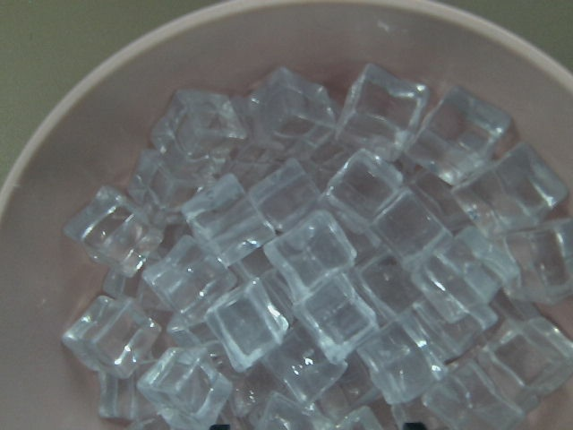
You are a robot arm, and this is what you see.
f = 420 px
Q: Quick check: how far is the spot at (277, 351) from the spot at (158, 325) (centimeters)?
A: 4.7 cm
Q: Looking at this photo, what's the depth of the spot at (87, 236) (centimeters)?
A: 14.7 cm
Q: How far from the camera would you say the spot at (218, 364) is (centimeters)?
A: 15.8 cm
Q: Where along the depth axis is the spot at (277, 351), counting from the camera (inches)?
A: 6.2 in
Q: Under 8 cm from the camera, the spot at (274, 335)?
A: no
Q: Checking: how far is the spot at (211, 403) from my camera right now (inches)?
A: 6.2 in
